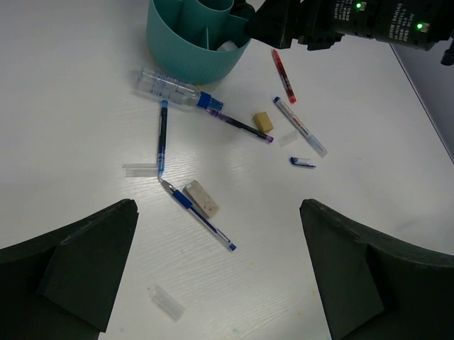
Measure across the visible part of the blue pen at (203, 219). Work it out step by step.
Physical size: about 13.7 cm
Endpoints: (161, 178), (234, 250)
Apparent size = sqrt((234 - 161)^2 + (250 - 178)^2) = 103 px
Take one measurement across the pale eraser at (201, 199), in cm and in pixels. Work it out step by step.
Physical size: about 5.4 cm
Endpoints: (188, 184), (214, 215)
Apparent size = sqrt((214 - 188)^2 + (215 - 184)^2) = 40 px
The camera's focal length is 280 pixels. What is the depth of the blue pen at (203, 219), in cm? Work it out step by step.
Distance = focal length * physical size / apparent size = 280 * 13.7 / 103 = 37.2 cm
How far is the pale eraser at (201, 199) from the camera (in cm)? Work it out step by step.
Distance = focal length * physical size / apparent size = 280 * 5.4 / 40 = 37.8 cm
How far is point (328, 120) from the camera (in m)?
0.531
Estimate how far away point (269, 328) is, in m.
0.361
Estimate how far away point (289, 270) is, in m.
0.398
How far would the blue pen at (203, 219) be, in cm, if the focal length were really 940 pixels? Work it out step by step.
Distance = focal length * physical size / apparent size = 940 * 13.7 / 103 = 125.0 cm
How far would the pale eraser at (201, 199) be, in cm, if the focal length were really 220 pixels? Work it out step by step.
Distance = focal length * physical size / apparent size = 220 * 5.4 / 40 = 29.7 cm
